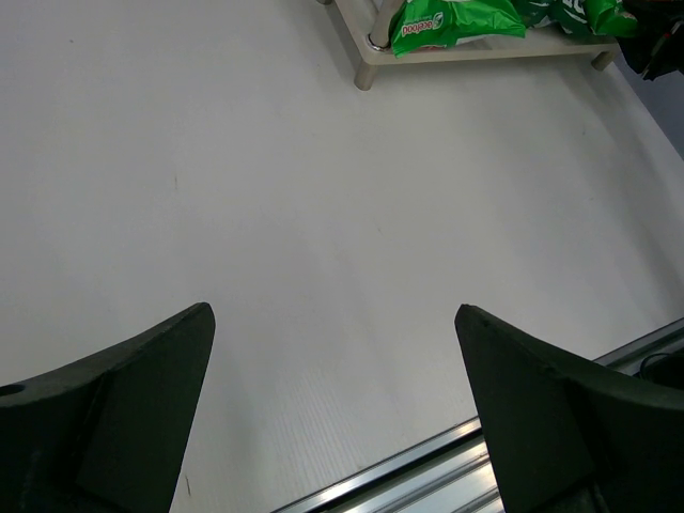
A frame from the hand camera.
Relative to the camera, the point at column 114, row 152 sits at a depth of 41.6 centimetres.
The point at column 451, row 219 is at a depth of 49.6 centimetres.
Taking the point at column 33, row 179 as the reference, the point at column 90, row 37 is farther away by 7.8 centimetres.
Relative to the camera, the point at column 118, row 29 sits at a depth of 47.7 centimetres.
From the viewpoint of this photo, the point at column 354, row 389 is 38.8 centimetres away.
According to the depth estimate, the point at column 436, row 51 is 50.8 centimetres from the camera.
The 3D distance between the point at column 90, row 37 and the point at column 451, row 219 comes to 46.1 centimetres.
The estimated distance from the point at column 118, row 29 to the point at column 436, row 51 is 37.7 centimetres.
